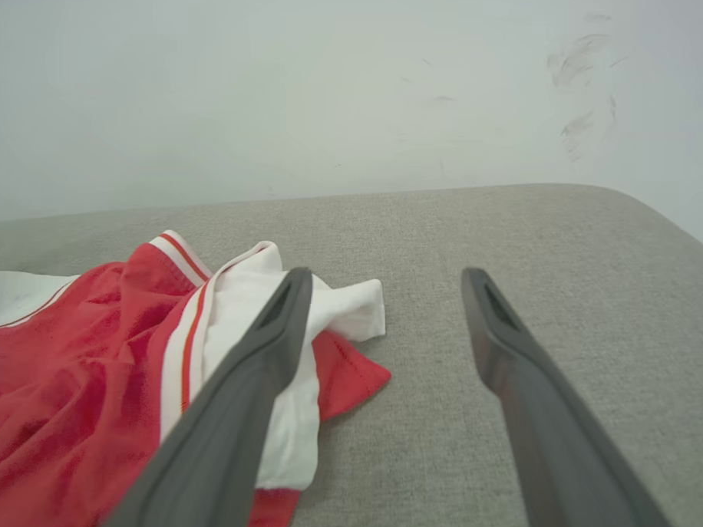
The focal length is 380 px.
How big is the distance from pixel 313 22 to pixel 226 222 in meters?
0.296

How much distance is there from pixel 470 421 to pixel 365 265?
146 millimetres

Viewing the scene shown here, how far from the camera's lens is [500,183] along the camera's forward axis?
1.931ft

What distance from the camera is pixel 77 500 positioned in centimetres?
11.9

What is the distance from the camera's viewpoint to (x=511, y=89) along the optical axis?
0.511 metres

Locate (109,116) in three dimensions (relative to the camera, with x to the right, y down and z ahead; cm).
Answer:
(-34.5, -21.1, 55.2)

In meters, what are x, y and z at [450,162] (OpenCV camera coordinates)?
(0.156, -0.159, 0.574)

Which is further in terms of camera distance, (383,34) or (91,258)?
(383,34)

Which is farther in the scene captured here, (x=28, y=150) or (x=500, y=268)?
(x=28, y=150)

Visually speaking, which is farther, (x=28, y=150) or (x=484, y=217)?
(x=28, y=150)

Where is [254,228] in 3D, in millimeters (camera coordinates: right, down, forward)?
(-92, -33, 367)

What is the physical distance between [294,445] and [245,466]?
0.087 metres

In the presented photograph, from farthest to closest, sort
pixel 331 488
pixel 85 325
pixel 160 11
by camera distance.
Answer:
pixel 160 11
pixel 85 325
pixel 331 488

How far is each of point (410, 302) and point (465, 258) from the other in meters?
0.073

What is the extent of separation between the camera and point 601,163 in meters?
0.565

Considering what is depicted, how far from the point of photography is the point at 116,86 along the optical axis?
0.530 meters

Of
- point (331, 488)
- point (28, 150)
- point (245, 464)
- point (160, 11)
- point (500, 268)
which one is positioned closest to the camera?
point (245, 464)

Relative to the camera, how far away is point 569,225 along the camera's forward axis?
1.102ft

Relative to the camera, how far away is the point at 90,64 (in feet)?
1.687

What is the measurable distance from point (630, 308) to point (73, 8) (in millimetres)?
693

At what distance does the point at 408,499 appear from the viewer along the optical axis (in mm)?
164

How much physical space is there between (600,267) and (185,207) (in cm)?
42.3

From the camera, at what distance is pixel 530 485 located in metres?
0.063
